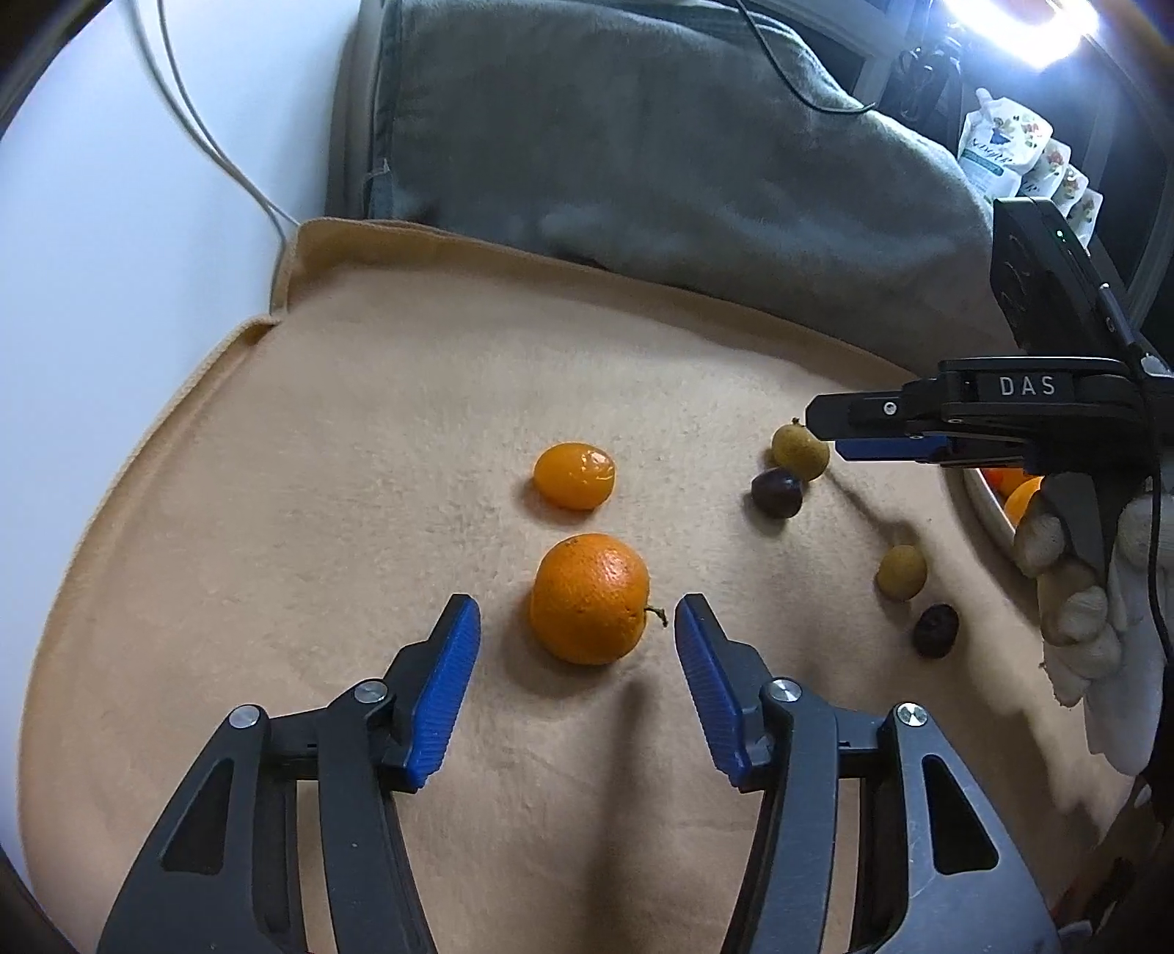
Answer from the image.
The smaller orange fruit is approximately 29 mm in width.
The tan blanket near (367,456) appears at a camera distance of 154 mm.
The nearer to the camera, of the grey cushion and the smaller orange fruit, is the smaller orange fruit.
